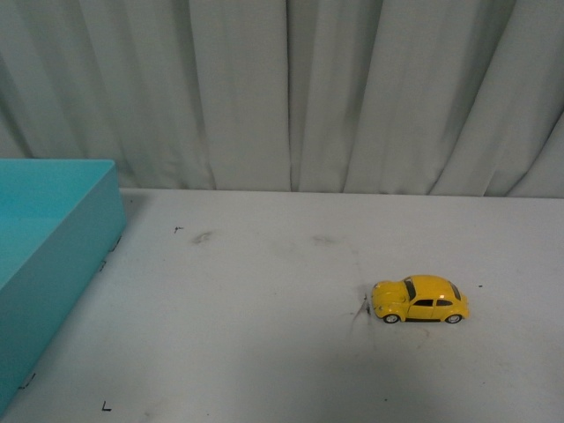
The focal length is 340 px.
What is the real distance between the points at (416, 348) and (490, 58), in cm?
36.7
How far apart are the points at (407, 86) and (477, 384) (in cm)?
34.9
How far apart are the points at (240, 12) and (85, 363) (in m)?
0.41
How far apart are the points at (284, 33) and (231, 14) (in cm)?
6.9
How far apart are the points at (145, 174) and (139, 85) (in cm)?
14.7
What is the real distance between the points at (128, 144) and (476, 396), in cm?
54.3
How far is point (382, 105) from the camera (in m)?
0.47
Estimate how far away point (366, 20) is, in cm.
42.5
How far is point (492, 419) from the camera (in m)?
0.31
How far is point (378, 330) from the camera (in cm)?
38.0
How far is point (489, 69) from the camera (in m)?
0.43
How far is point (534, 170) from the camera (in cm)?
53.0
